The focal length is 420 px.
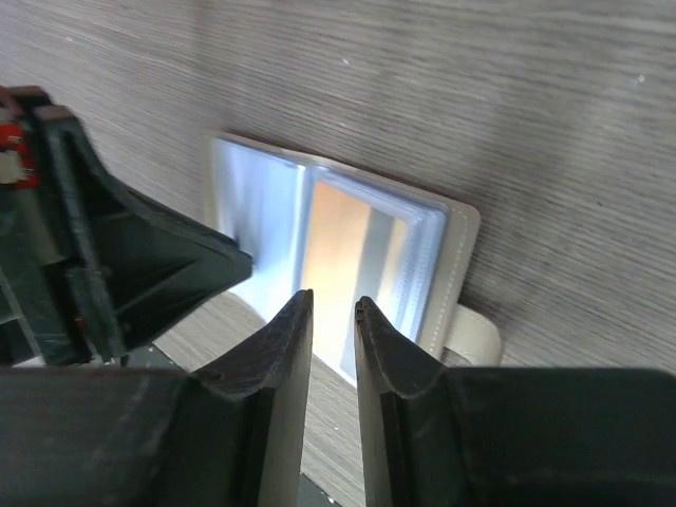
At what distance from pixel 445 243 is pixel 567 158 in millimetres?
52

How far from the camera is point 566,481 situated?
0.03 metres

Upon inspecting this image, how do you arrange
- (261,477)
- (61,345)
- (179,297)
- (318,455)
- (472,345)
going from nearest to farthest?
1. (261,477)
2. (61,345)
3. (472,345)
4. (179,297)
5. (318,455)

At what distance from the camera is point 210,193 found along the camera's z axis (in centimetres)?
24.7

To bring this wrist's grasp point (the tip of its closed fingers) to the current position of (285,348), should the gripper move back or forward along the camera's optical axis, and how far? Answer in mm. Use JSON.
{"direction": "back", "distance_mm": 57}

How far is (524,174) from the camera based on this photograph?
147mm

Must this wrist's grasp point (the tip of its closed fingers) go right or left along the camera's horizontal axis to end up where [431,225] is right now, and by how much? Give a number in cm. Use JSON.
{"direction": "right", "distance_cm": 3.9}

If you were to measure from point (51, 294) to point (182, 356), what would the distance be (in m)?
0.20

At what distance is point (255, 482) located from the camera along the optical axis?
0.213ft

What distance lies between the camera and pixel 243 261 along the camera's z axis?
220 mm

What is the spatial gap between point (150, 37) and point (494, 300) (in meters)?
0.24

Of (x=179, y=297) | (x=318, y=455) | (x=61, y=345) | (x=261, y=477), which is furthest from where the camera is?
(x=318, y=455)

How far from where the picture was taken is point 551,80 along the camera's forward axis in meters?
0.13

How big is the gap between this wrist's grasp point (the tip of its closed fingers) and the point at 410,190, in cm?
5.9

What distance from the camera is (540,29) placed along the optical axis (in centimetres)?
13.2

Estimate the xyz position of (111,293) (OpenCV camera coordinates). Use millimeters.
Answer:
(-94, 17, 170)

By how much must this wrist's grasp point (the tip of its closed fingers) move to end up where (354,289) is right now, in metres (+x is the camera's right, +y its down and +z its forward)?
(0.010, -0.001, 0.041)

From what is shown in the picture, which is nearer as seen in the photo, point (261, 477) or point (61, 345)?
point (261, 477)

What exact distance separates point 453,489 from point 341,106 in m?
0.17

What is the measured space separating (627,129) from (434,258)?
7.6 centimetres

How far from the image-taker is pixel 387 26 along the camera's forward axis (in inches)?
6.32

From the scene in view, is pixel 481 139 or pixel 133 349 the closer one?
pixel 481 139

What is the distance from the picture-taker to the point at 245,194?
218 millimetres

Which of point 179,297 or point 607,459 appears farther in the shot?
point 179,297

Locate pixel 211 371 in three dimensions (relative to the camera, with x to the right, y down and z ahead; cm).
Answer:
(-2.4, 2.2, 7.7)

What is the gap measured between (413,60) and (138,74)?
18.8 cm

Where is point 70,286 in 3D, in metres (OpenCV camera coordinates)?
(-0.099, 0.012, 0.150)
